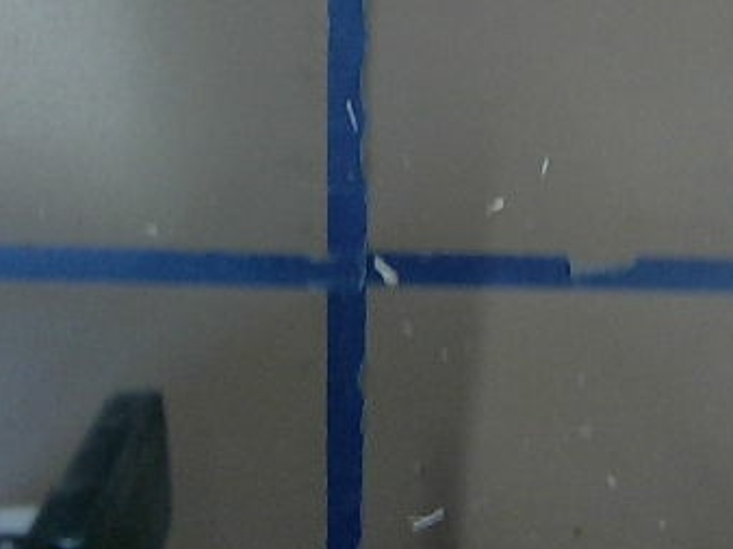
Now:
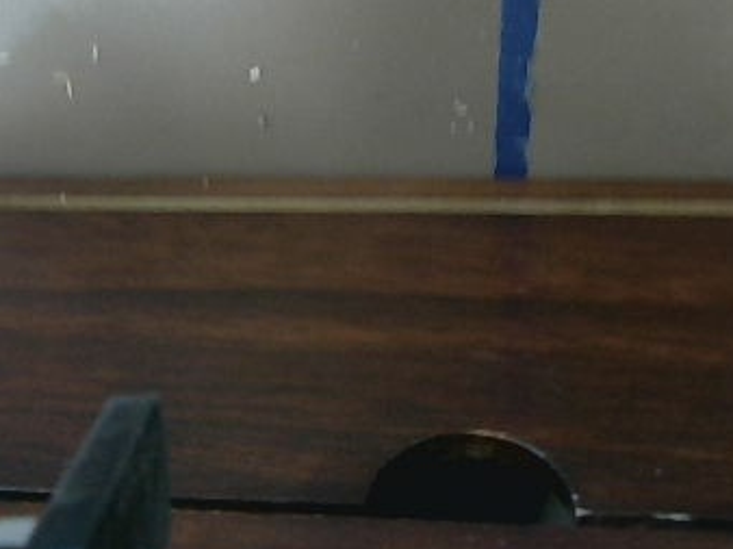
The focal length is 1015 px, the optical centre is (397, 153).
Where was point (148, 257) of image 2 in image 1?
out of view
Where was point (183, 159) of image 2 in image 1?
out of view
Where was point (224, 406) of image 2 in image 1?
out of view
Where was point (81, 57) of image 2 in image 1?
out of view
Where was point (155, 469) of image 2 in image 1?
on the gripper
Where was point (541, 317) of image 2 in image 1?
out of view
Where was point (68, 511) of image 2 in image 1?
on the gripper
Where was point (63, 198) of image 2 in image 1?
out of view
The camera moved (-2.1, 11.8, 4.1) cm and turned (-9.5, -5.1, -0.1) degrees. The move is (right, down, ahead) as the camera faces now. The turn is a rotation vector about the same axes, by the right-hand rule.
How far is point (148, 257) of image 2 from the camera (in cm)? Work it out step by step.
Same point in image 1: out of view, so can't triangulate
Depth ≈ 26.6 cm
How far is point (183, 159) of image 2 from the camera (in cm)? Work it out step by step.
Same point in image 1: out of view, so can't triangulate
Depth ≈ 29.6 cm
